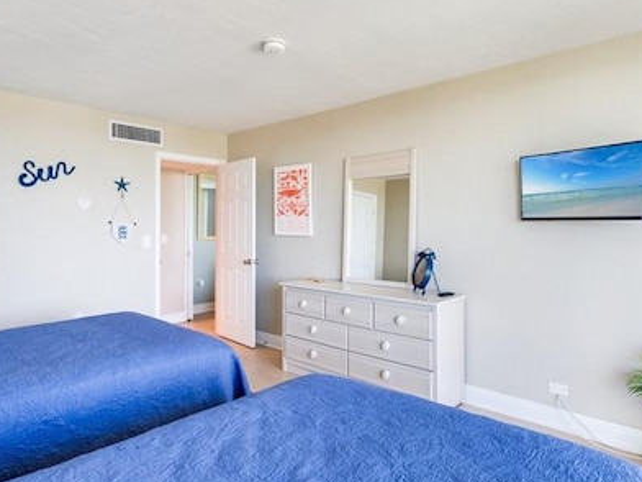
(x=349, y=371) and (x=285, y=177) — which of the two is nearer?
(x=349, y=371)

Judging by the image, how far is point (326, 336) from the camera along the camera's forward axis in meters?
3.71

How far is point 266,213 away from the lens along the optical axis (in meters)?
4.89

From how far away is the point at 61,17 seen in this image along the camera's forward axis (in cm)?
231

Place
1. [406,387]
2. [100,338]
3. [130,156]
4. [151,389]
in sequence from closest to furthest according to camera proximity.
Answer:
[151,389]
[100,338]
[406,387]
[130,156]

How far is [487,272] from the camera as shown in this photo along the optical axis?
320cm

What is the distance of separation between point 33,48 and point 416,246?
2.97 m

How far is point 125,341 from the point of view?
2374 millimetres

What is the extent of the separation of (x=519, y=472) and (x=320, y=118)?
3636 millimetres

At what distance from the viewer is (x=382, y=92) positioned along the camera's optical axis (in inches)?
143

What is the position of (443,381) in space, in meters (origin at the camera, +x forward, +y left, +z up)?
(3.08, -0.84, -0.96)

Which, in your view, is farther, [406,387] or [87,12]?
[406,387]

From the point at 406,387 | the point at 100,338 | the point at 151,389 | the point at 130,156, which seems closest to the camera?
the point at 151,389

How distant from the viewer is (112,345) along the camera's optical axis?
7.59ft

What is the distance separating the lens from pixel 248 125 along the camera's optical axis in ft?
15.7

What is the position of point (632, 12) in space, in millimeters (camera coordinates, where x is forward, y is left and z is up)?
(2274, -1643, 1206)

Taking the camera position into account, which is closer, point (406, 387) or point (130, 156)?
point (406, 387)

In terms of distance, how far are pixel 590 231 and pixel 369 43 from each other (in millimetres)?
1797

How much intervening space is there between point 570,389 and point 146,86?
3706mm

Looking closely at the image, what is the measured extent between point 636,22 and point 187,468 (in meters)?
3.00

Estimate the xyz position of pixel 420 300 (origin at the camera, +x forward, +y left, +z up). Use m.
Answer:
(3.11, -0.69, -0.41)

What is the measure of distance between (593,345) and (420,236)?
138 centimetres

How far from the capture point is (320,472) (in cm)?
117
